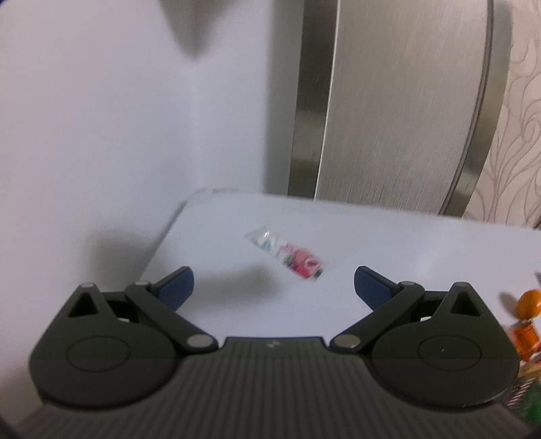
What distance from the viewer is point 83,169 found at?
0.217 metres

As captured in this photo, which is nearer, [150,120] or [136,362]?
[136,362]

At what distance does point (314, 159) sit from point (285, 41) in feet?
0.736

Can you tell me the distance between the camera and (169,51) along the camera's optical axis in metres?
0.315

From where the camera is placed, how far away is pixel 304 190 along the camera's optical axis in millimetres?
475

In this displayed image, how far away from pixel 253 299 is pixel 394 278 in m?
0.167

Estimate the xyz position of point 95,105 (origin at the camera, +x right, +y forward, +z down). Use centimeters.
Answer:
(-20.1, 21.2, -11.5)

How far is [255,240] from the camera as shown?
0.313 metres

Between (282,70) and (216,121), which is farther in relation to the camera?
(216,121)

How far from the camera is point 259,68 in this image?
1.343 feet

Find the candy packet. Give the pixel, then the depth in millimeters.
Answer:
(287, 258), 287 millimeters

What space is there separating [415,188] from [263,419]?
1.633 feet

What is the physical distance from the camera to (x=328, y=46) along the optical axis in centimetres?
32.1

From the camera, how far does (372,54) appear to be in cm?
32.2

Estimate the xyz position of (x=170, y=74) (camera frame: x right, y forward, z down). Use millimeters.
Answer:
(-168, 340, -217)

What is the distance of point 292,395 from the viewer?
0.040 metres

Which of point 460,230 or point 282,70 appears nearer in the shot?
point 460,230

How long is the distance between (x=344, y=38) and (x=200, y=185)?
41.8 centimetres
